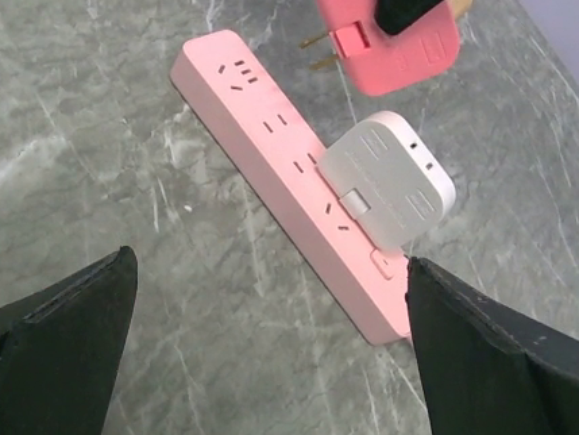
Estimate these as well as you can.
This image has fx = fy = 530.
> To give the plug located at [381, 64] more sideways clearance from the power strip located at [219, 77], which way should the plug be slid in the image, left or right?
right
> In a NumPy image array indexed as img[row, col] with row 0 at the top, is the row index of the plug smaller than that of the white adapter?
yes
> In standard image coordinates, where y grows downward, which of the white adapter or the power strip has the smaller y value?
the power strip
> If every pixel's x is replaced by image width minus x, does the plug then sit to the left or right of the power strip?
left
